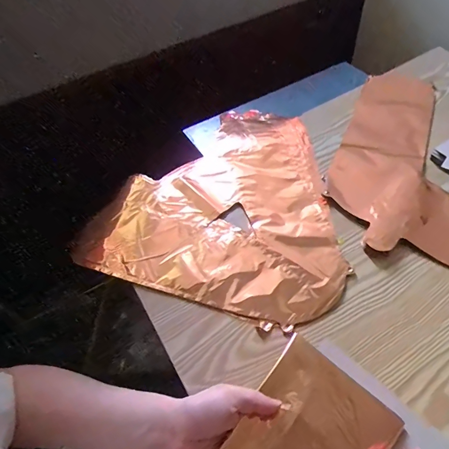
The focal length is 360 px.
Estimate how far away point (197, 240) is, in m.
0.545
